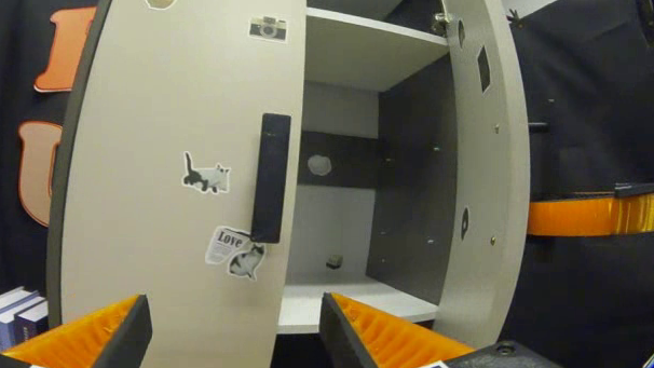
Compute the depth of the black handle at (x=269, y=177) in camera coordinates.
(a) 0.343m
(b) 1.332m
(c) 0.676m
(a)
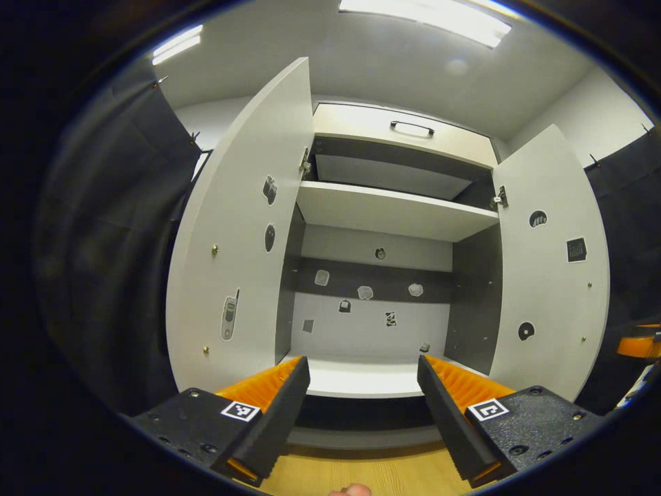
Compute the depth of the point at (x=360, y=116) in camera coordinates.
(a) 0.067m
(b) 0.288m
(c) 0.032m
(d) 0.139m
(d)
